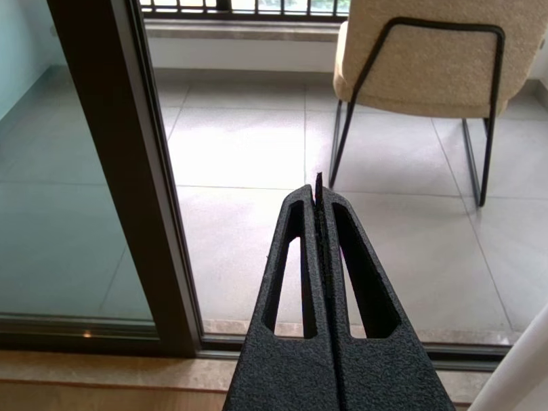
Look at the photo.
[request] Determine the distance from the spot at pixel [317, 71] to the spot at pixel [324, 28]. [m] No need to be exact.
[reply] 0.2
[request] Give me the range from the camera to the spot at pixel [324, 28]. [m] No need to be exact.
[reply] 2.3
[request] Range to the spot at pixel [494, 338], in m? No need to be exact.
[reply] 1.2
